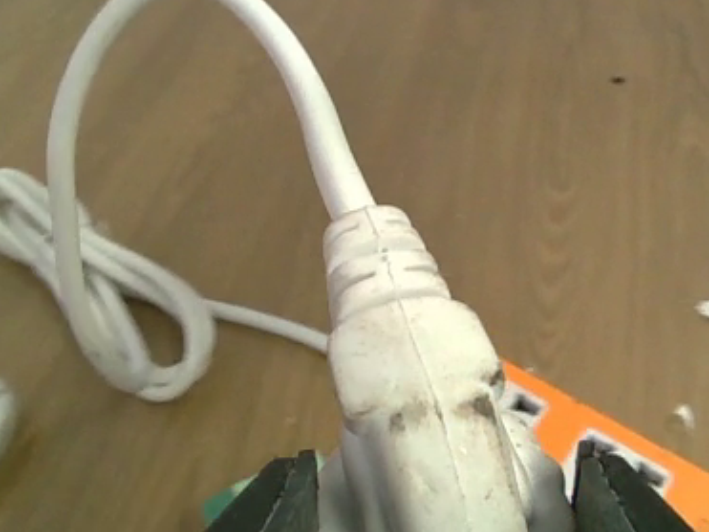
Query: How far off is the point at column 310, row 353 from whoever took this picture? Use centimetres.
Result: 34.0 cm
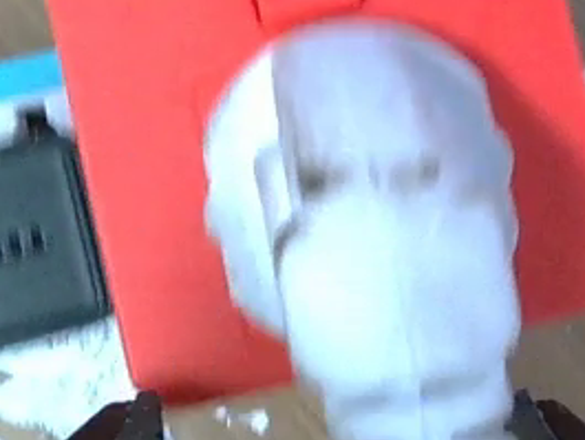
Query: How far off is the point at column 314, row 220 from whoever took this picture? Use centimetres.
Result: 8.0 cm
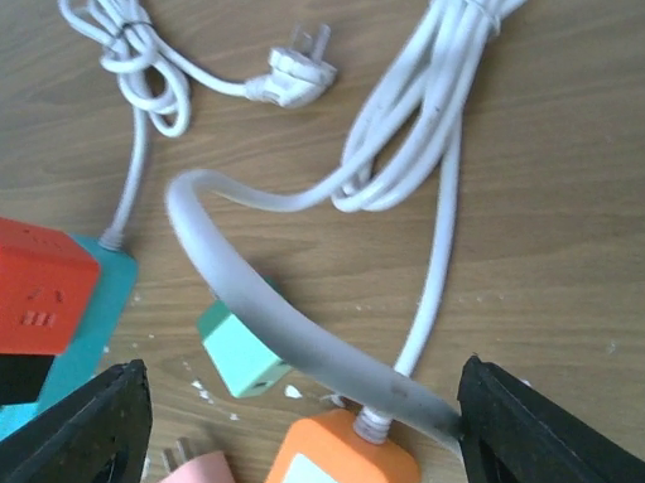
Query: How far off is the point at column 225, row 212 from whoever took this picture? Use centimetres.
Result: 28.5 cm
